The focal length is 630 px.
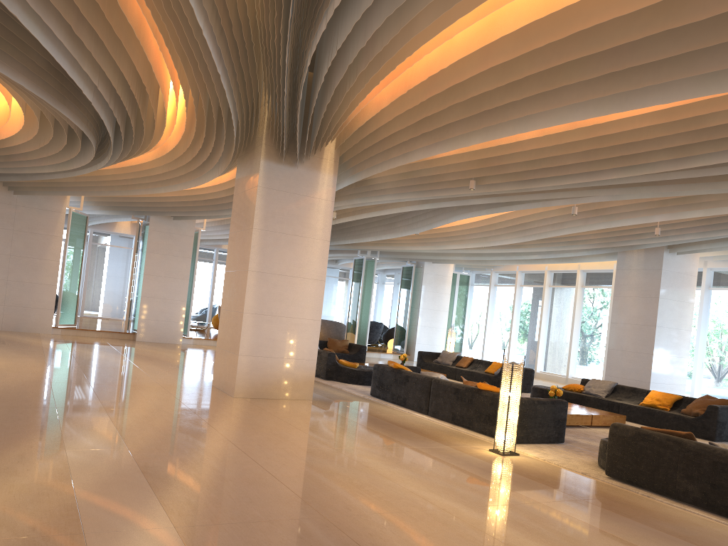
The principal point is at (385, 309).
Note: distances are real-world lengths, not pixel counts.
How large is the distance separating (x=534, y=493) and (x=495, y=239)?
10527mm

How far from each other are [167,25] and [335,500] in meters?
4.51

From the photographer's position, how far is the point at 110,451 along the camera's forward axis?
5.45m

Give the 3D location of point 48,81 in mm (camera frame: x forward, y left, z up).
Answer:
(7253, 3879, 2623)

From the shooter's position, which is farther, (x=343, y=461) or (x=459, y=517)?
(x=343, y=461)

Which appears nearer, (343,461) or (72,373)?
(343,461)

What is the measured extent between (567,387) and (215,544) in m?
10.5

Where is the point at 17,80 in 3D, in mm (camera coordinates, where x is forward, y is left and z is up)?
(6823, 3987, 2475)

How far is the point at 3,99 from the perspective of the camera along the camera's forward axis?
11.2 metres

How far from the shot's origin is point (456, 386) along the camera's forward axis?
889 centimetres

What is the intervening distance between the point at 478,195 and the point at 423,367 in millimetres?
7547

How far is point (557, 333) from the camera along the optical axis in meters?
19.9

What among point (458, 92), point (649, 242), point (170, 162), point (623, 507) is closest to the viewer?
point (623, 507)

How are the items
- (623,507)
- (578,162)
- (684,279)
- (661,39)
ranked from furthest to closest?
(684,279), (578,162), (623,507), (661,39)

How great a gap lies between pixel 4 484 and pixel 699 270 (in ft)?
51.8

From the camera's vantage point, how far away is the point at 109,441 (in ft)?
19.0

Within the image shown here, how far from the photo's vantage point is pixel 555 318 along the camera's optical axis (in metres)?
20.1

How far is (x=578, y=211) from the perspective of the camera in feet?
38.4

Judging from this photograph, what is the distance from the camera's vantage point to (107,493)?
4.32 metres

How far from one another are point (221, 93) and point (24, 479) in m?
4.53

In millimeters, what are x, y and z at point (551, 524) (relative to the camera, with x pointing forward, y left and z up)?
(4733, -1242, -1613)

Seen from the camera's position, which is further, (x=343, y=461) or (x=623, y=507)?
(x=343, y=461)

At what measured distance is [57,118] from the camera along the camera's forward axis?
8.84 m
